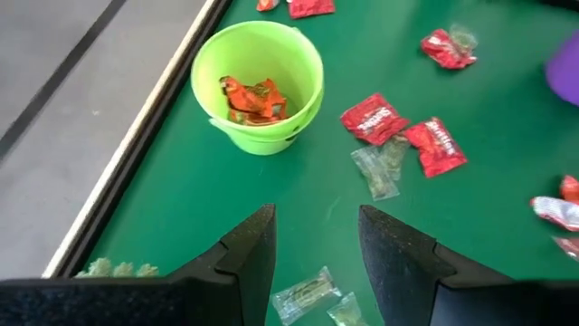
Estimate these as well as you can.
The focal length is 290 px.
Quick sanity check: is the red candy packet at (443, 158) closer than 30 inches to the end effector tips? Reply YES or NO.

YES.

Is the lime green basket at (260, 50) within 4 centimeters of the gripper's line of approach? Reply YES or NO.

NO.

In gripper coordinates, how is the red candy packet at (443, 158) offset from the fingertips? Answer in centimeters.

Right by 20.6 centimeters, down by 7.6 centimeters, forward by 30.1 centimeters.

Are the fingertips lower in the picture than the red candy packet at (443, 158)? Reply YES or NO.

YES.

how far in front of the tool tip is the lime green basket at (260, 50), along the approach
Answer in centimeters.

31.7 centimeters.

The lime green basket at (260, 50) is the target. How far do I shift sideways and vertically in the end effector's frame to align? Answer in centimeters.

Left by 5.3 centimeters, up by 6.7 centimeters.

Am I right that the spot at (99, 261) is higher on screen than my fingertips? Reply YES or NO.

NO.

